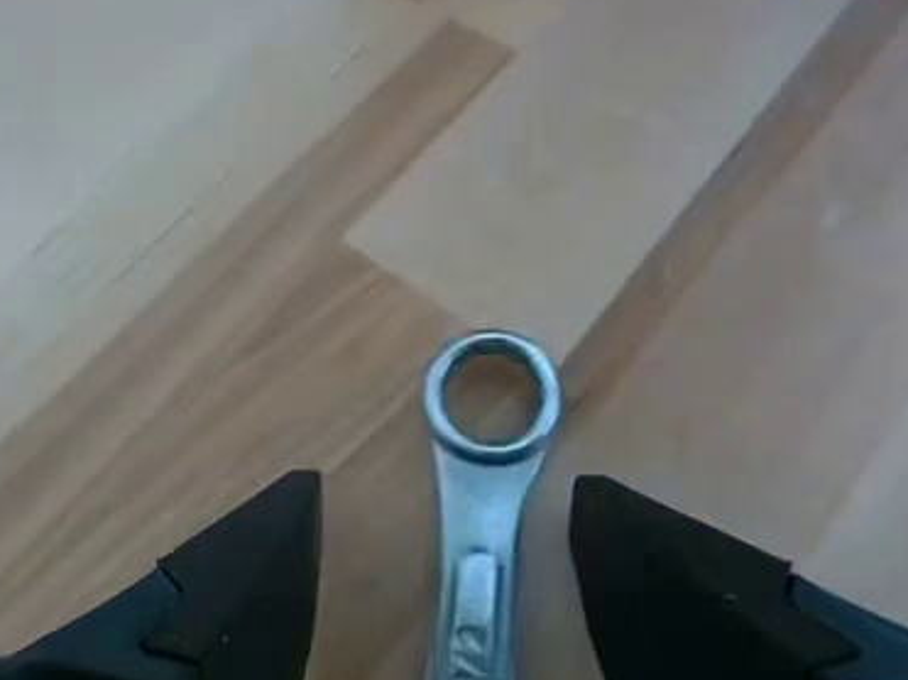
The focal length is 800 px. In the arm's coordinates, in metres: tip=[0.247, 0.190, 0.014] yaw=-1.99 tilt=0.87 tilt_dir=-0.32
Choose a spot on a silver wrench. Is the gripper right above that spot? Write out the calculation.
Silver wrench: pixel (490, 392)
Where the gripper would land: (451, 522)
Gap right in the picture ~ 0.008 m
Gap up in the picture ~ 0.020 m
Picture right, in the arm's axes = (cos(yaw), sin(yaw)) = (cos(-1.99), sin(-1.99)) = (-0.407, -0.913)
Picture up, in the arm's axes = (-sin(yaw), cos(yaw)) = (0.913, -0.407)
Move = gap right * picture right + gap up * picture up = 0.008 * (-0.407, -0.913) + 0.020 * (0.913, -0.407) = (0.015, -0.015) m
New position = tip + move = (0.247, 0.190) + (0.015, -0.015) = (0.262, 0.175) m
Distance to move = sqrt(0.015**2 + (-0.015)**2) = 0.021 m
Lined up (within 0.02 m)? 0.021 >= 0.02, so no
